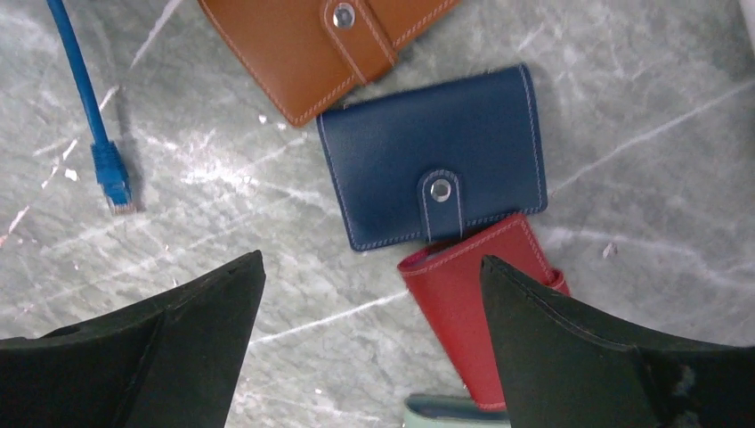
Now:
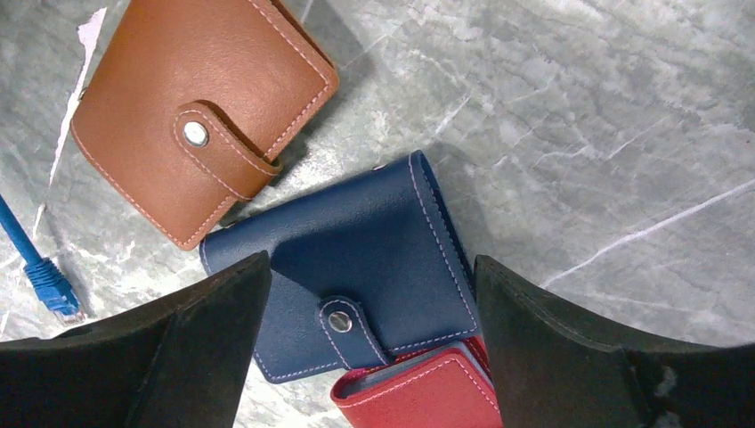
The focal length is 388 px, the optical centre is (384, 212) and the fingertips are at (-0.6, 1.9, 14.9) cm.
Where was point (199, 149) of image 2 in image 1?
[342, 29]
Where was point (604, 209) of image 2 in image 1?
[624, 116]
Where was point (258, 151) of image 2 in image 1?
[389, 38]
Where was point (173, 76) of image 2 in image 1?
out of view
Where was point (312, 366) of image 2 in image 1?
[397, 235]
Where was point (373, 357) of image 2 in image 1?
[455, 226]
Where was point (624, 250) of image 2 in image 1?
[633, 148]
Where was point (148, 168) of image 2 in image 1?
[280, 44]
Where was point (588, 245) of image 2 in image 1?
[610, 143]
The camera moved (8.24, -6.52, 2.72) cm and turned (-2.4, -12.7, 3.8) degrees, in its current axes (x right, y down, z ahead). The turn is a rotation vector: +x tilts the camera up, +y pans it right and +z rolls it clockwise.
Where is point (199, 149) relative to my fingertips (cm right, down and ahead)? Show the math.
In image 1: (342, 29)
Lens distortion: small
With the camera's turn undone = (342, 29) rotated by (2.4, 12.7, -3.8) degrees = (415, 10)
Parallax in x = 415 - 199 = 216 px
Pixels from centre = 415 - 384 = 31 px
Depth = (focal length × move right - pixels from centre × move ahead) / parallax = (388 × 8.24 - 31 × 2.72) / 216 = (3197.12 - 84.32) / 216 = 3112.8 / 216 = 14.4 cm
Right of the camera = (x - centre x) × depth / focal length = (199 - 384) × 14.4 / 388 = -6.9 cm
Down from the camera = (y - centre y) × depth / focal length = (149 - 212) × 14.4 / 388 = -2.3 cm
Offset = (right, down, depth) - fingertips = (-6.9, -2.3, 14.4) - (-0.6, 1.9, 14.9) = (-6.3, -4.2, -0.5) cm
Would closing now pinch that exact spot? no
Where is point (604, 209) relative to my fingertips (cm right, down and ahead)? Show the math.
In image 1: (624, 116)
Lens distortion: small
With the camera's turn undone = (624, 116) rotated by (2.4, 12.7, -3.8) degrees = (760, 56)
Parallax in x = 760 - 604 = 156 px
Pixels from centre = 760 - 384 = 376 px
Depth = (focal length × move right - pixels from centre × move ahead) / parallax = (388 × 8.24 - 376 × 2.72) / 156 = (3197.12 - 1022.72) / 156 = 2174.4 / 156 = 13.9 cm
Right of the camera = (x - centre x) × depth / focal length = (604 - 384) × 13.9 / 388 = 7.9 cm
Down from the camera = (y - centre y) × depth / focal length = (209 - 212) × 13.9 / 388 = -0.1 cm
Offset = (right, down, depth) - fingertips = (7.9, -0.1, 13.9) - (-0.6, 1.9, 14.9) = (8.5, -2.0, -1.0) cm
Would closing now pinch that exact spot? no
